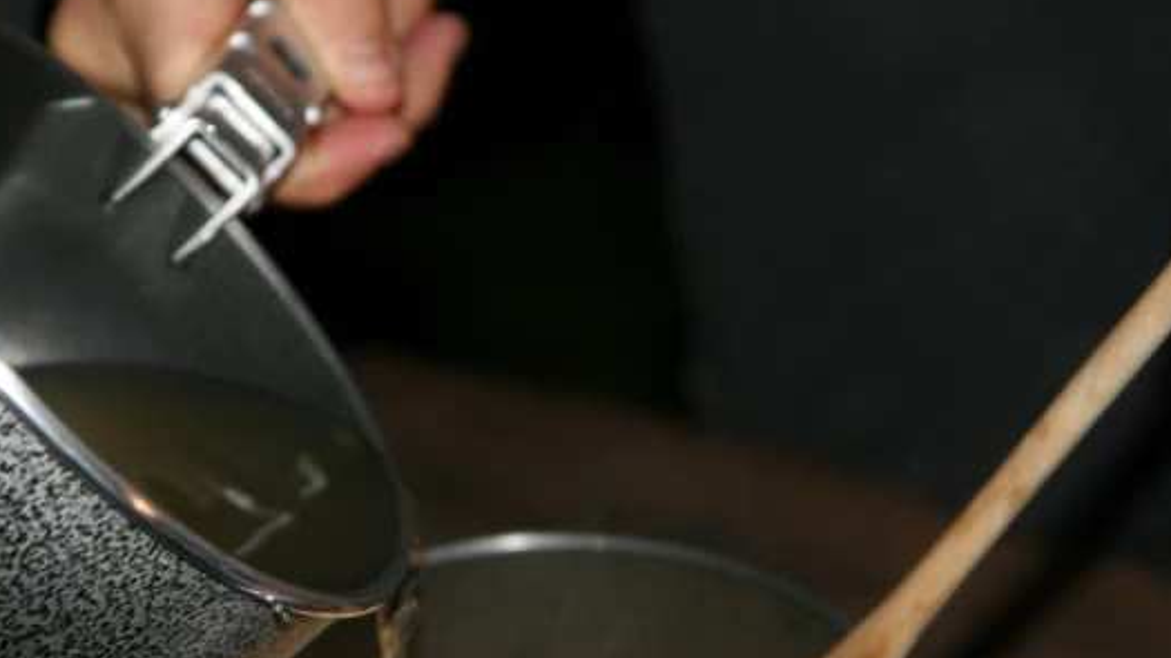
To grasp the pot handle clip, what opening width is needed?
Something like 3.1 centimetres.
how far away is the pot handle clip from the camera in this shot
72.1 centimetres, roughly.
